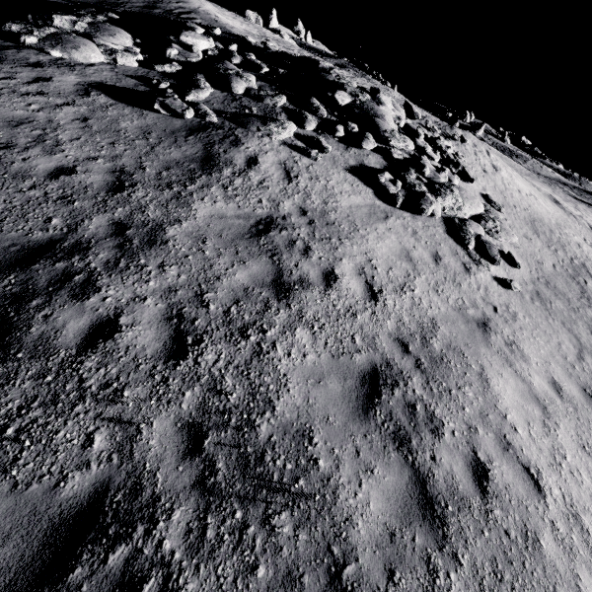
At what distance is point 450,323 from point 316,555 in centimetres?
560

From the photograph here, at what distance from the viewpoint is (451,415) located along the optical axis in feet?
17.3

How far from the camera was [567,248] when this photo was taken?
571 inches

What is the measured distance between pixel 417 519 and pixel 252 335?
332 cm

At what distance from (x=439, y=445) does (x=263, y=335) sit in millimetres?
3196

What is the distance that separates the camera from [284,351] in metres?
5.11

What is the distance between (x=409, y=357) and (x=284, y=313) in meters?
2.56

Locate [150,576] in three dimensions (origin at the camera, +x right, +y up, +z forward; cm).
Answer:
(-135, -261, 297)

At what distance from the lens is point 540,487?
15.8ft

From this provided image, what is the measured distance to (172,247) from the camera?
593 centimetres

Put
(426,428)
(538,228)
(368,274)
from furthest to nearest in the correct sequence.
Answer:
1. (538,228)
2. (368,274)
3. (426,428)

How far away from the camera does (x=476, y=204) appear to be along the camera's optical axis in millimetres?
11566

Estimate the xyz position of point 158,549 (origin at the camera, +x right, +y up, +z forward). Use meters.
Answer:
(-1.34, -2.47, 3.12)

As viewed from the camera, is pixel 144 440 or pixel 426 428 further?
pixel 426 428

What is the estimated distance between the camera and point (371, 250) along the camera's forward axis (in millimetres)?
7943

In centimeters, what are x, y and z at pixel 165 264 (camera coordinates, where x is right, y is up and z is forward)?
(-229, 55, 560)

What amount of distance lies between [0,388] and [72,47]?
1079 cm

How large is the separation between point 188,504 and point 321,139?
1020cm

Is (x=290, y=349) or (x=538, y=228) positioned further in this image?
(x=538, y=228)

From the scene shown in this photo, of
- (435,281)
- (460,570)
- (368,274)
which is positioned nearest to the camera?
(460,570)

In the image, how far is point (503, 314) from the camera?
27.9ft

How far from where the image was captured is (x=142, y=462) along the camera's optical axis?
358 cm

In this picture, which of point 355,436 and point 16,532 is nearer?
point 16,532
